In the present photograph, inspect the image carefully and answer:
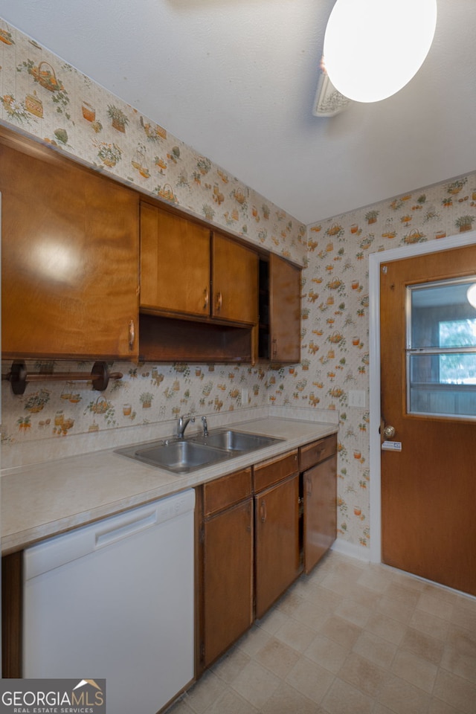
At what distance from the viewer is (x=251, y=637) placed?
66.2 inches

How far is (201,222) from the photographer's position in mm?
1851

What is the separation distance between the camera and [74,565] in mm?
995

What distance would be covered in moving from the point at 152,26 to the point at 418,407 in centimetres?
236

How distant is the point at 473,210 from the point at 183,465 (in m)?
2.36

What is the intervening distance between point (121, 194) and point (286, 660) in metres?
2.27

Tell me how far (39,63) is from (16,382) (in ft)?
3.94

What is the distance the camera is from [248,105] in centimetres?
148

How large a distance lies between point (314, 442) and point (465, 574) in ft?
3.85

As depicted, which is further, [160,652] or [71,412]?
[71,412]

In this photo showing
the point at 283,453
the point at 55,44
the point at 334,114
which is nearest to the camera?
the point at 55,44

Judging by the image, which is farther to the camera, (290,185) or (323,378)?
(323,378)

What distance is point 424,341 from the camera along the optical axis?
2164 mm

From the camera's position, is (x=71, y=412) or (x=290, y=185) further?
(x=290, y=185)

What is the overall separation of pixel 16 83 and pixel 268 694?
255cm

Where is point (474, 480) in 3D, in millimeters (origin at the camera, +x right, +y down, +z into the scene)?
(1418, 739, 1970)

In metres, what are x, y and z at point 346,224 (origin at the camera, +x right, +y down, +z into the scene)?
(0.84, -1.03, 2.55)

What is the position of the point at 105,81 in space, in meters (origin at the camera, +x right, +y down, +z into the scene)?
(-0.55, -1.14, 1.36)

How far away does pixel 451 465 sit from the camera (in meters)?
2.04

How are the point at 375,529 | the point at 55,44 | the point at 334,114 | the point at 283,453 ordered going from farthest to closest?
the point at 375,529
the point at 283,453
the point at 334,114
the point at 55,44

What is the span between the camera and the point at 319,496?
2248 mm

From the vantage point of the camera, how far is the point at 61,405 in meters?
1.56

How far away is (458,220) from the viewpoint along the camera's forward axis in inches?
81.4
